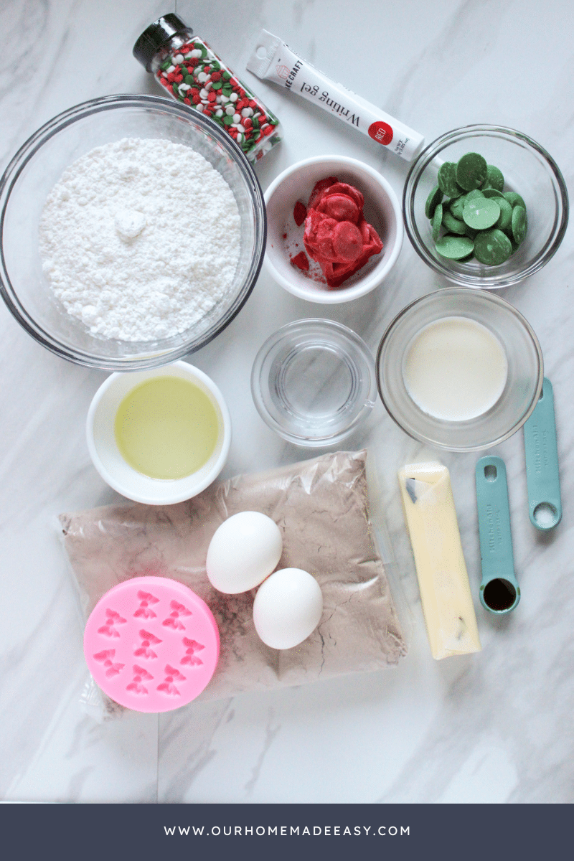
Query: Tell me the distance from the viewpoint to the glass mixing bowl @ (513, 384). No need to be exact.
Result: It's roughly 45 centimeters from the lens.
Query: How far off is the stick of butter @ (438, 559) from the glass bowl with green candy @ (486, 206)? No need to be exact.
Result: About 21 centimeters, straight-line.
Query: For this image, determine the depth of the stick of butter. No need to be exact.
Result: The camera is 45 centimeters from the stick of butter.
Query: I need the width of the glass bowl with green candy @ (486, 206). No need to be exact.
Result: roughly 10 centimeters
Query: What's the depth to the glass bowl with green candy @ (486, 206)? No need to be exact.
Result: Roughly 42 centimeters from the viewpoint.
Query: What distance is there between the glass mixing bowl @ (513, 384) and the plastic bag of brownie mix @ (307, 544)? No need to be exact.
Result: Looks like 16 centimeters.
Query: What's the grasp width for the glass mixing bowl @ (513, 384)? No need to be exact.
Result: Somewhere near 10 centimeters.
